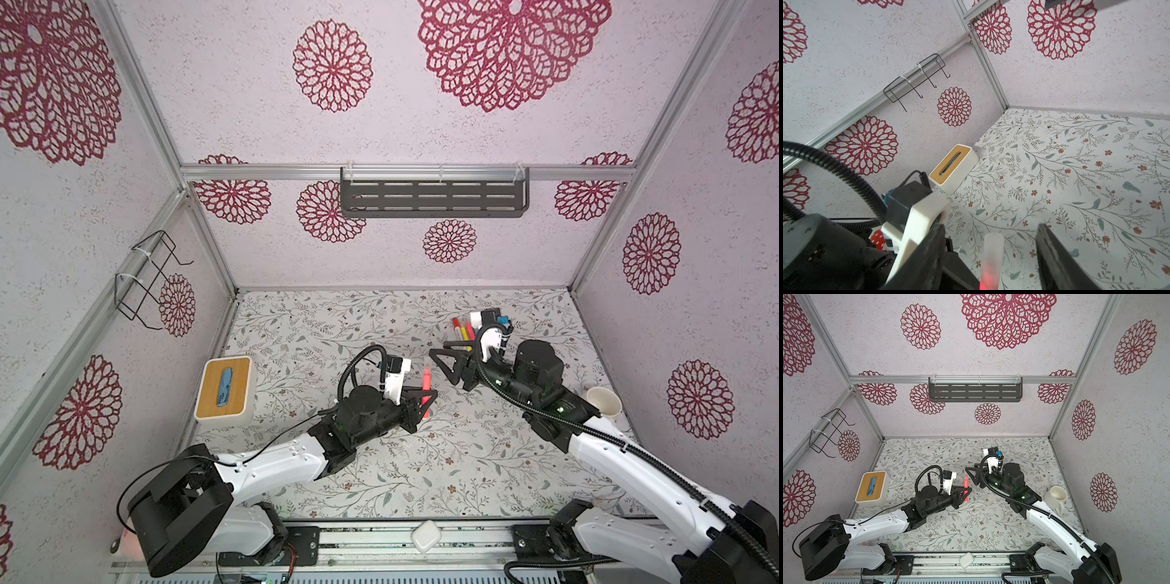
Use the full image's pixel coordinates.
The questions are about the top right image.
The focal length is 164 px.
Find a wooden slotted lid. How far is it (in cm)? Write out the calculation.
Location: (953, 165)
Endpoints: (934, 180), (963, 146)
Apparent size = sqrt((963 - 934)^2 + (180 - 146)^2) = 45 px
Real size ≈ 16.6 cm
Distance from the camera = focal length * real size / apparent size = 164 * 16.6 / 45 = 60.5 cm
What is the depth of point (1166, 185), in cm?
31.8
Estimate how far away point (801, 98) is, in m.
0.476
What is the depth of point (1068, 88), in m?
0.596
